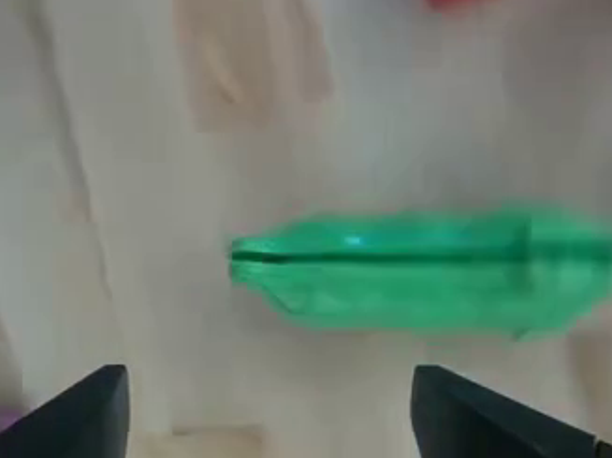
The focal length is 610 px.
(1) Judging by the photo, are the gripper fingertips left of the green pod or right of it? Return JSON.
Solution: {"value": "left"}
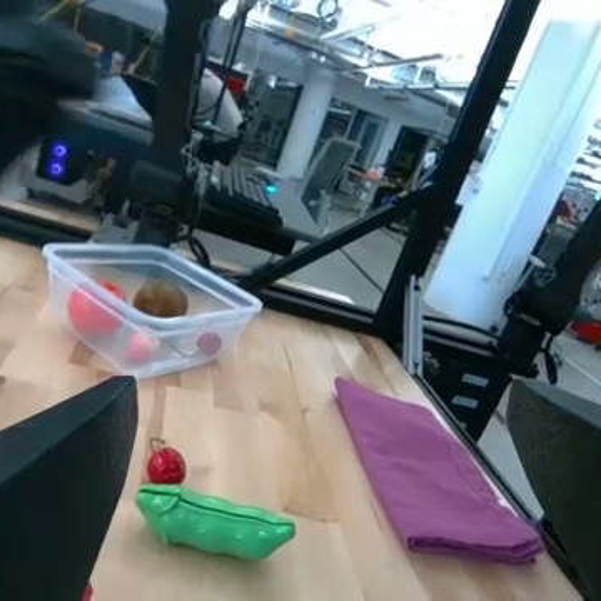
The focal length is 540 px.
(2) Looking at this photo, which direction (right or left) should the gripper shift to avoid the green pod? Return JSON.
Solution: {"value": "right"}
